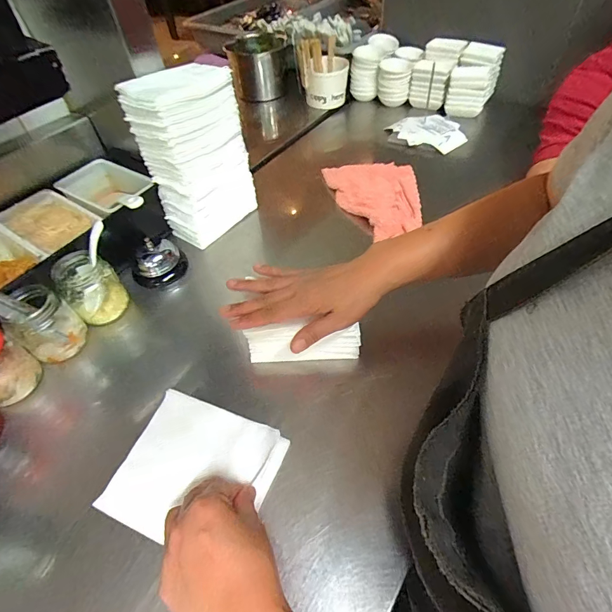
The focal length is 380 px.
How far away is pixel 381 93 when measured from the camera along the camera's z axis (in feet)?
2.859

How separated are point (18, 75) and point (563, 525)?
1.791ft

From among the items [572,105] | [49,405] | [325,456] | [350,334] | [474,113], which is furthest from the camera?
[474,113]

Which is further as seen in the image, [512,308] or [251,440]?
[251,440]

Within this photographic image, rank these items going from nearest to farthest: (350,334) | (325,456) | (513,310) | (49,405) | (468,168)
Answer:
1. (513,310)
2. (325,456)
3. (350,334)
4. (49,405)
5. (468,168)

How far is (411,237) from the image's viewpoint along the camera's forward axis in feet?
1.317

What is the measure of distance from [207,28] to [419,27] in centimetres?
56.2

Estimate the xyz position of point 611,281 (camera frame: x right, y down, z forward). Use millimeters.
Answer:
(143, -11, 178)

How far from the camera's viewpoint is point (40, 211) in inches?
21.64

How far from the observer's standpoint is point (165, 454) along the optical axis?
1.280ft

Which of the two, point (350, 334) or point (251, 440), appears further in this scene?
point (350, 334)

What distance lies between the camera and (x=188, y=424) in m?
0.407

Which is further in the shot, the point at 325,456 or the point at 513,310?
the point at 325,456

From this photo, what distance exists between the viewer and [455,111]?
0.820 meters

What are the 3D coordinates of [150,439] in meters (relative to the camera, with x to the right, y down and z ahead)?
(-0.162, 0.140, 0.395)

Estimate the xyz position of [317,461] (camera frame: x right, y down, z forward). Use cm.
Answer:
(1.1, 15.7, 38.3)

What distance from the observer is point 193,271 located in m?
0.618

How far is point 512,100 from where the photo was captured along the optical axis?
0.838 m

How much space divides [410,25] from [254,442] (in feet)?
3.446

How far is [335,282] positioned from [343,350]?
9.4cm

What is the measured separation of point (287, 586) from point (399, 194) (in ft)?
1.835

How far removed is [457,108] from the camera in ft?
2.678

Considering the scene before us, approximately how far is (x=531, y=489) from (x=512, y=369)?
0.192 feet
